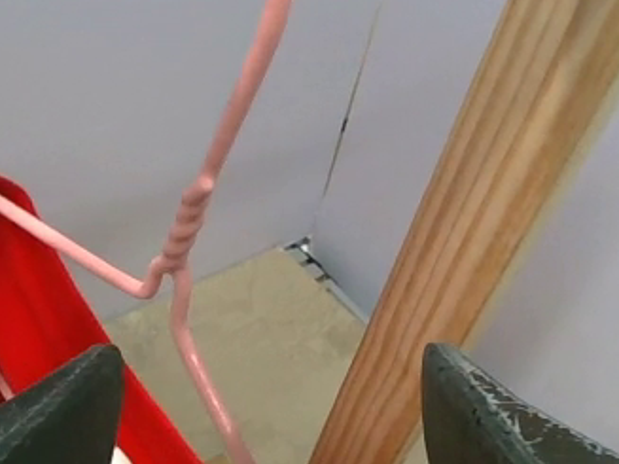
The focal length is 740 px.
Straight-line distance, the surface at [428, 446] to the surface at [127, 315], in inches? 25.6 inches
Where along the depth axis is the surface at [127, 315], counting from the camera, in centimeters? 75.6 centimeters
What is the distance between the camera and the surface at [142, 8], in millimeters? 546 millimeters
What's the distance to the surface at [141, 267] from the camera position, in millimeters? 734 millimeters
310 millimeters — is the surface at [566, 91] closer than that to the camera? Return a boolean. true
